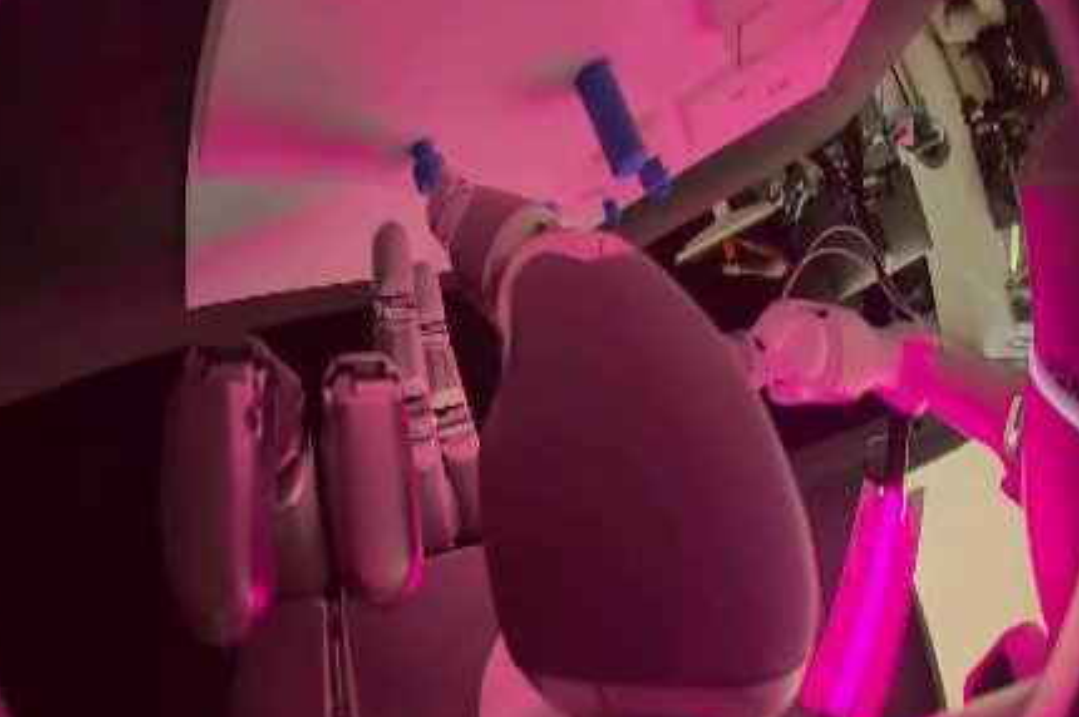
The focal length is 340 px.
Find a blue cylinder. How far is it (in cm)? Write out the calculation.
Pixel: (603, 101)
Endpoints: (588, 63), (634, 174)
Apparent span = √((634 - 588)² + (174 - 63)²) = 120 px
Real span ≈ 4.4 cm
Distance from the camera = focal length · real span / apparent span = 340 · 4.4 / 120 = 12.5 cm
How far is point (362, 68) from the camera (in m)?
0.083
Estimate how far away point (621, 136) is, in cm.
11.5
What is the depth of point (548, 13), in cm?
9.3
